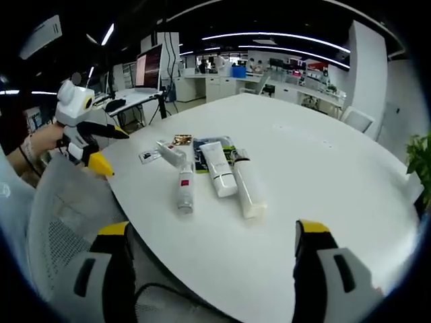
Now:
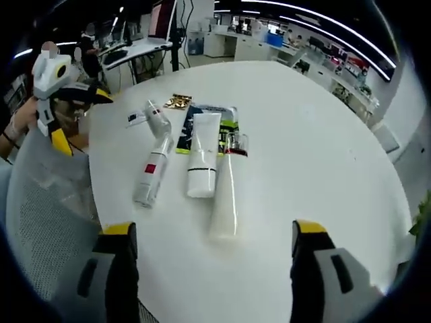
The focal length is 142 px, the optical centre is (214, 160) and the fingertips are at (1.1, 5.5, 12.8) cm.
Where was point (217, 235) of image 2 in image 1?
[250, 215]
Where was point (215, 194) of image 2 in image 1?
[239, 189]
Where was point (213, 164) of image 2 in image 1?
[229, 171]
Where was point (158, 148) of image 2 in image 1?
[184, 170]
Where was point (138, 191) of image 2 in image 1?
[180, 199]
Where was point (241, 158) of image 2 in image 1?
[247, 162]
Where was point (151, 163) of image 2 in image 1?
[184, 179]
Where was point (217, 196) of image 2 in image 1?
[240, 190]
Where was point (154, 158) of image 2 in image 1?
[184, 176]
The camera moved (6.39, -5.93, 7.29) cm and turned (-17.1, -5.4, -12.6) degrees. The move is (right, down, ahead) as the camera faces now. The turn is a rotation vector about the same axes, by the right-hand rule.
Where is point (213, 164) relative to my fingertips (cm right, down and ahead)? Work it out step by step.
In image 1: (229, 171)
Lens distortion: small
With the camera's turn undone = (229, 171) rotated by (17.1, 5.4, 12.6) degrees = (245, 133)
Parallax in x = 245 - 213 = 32 px
Pixels from centre = 245 - 214 = 31 px
Depth = (focal length × move right - pixels from centre × move ahead) / parallax = (142 × 6.39 - 31 × 7.29) / 32 = (907.38 - 225.99) / 32 = 681.39 / 32 = 21.3 cm
Right of the camera = (x - centre x) × depth / focal length = (213 - 214) × 21.3 / 142 = -0.1 cm
Down from the camera = (y - centre y) × depth / focal length = (164 - 160) × 21.3 / 142 = 0.6 cm
From the fingertips = (right, down, depth) - fingertips = (-0.1, 0.6, 21.3) - (1.1, 5.5, 12.8) = (-1.2, -4.9, 8.5) cm
Would the fingertips close on that exact spot? no
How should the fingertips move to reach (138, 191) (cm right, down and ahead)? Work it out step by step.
In image 1: (180, 199)
Lens distortion: too large to triangulate
Depth by eye ≈ 17.3 cm
Right of the camera ≈ -10.5 cm
Down from the camera ≈ 4.3 cm
From the fingertips = (right, down, depth) - fingertips = (-10.5, 4.3, 17.3) - (1.1, 5.5, 12.8) = (-11.6, -1.2, 4.5) cm
Would the fingertips close on that exact spot? no
